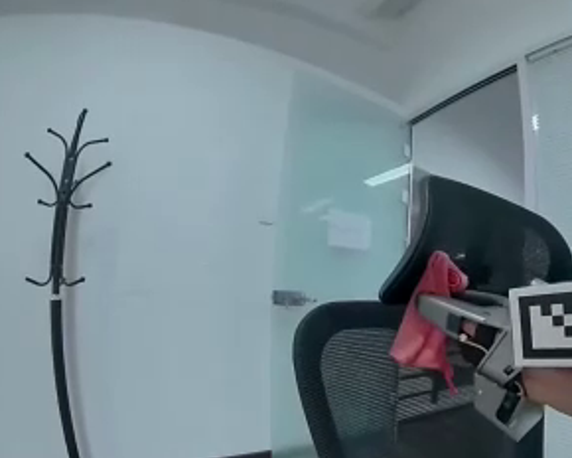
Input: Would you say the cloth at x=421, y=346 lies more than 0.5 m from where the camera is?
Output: No
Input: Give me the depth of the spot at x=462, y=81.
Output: About 1.66 m from the camera.
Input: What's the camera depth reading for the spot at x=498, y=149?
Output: Approximately 1.39 m.
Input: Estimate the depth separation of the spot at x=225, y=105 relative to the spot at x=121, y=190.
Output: The gap is 0.24 m.
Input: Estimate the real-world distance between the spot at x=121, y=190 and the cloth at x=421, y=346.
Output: 1.61 m or so.
